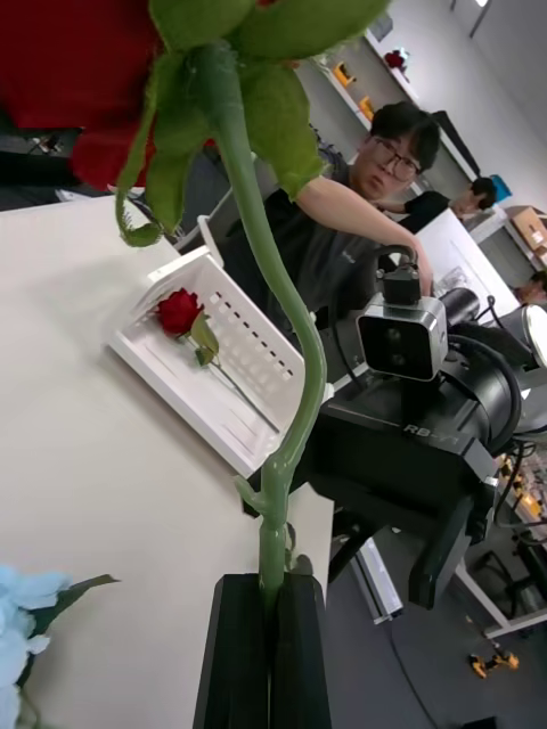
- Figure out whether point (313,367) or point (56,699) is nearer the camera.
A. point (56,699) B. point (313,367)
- B
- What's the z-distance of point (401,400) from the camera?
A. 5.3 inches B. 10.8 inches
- B
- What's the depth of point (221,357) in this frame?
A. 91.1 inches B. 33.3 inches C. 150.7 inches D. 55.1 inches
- B
